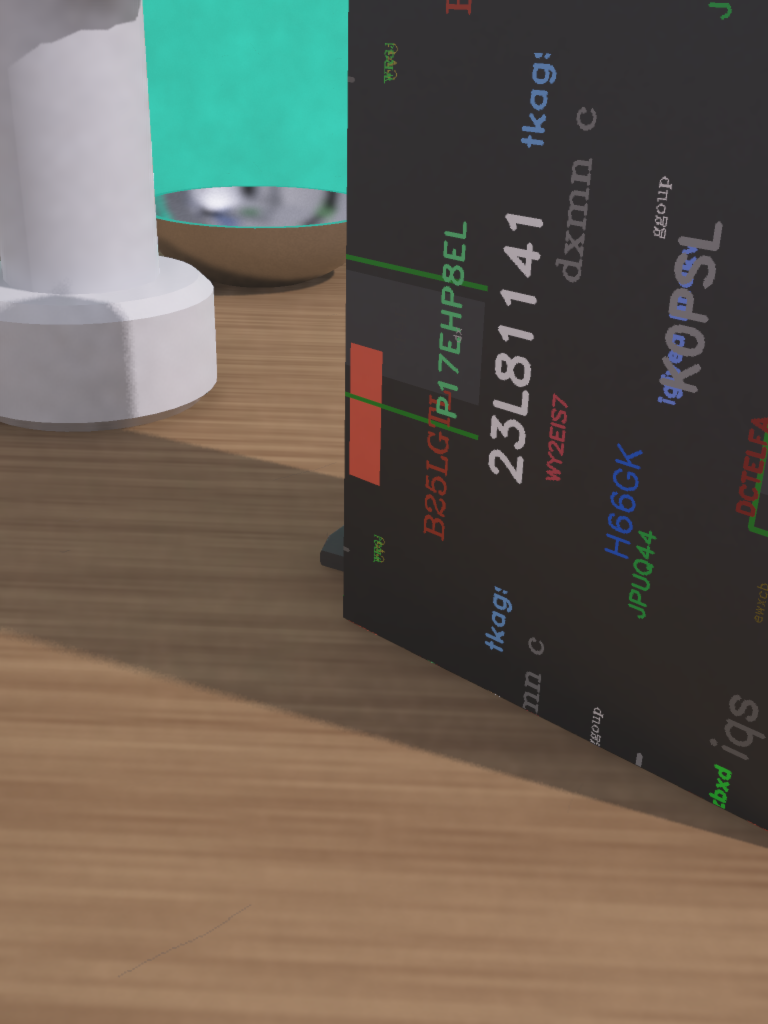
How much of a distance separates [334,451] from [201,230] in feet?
0.534

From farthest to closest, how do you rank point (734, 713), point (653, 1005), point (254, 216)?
point (254, 216)
point (734, 713)
point (653, 1005)

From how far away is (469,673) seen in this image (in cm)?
19.6

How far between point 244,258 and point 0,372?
0.150 metres

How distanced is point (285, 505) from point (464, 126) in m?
0.120

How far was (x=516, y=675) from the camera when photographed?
18.8 centimetres

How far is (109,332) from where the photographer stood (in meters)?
0.290

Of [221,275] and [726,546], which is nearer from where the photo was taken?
[726,546]

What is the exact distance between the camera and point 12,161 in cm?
28.6

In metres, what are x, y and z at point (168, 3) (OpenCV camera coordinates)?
(-0.166, -0.392, 0.856)

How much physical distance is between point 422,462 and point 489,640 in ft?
0.107

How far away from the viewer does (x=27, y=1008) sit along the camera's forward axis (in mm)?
133

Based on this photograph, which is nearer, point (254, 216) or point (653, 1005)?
point (653, 1005)

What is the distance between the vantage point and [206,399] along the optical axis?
329 millimetres

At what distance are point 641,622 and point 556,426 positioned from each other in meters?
0.032

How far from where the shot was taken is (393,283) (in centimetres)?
18.0

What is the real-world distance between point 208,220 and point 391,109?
34.1 cm

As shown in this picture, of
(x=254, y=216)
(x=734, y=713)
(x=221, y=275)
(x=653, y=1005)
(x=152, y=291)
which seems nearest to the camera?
(x=653, y=1005)

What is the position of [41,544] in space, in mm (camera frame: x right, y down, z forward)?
(-75, 7, 242)

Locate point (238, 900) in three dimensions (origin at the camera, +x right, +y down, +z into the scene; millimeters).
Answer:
(-20, 52, 149)

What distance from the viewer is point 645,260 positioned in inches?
5.84

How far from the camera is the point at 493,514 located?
0.180 meters

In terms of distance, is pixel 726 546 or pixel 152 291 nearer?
pixel 726 546
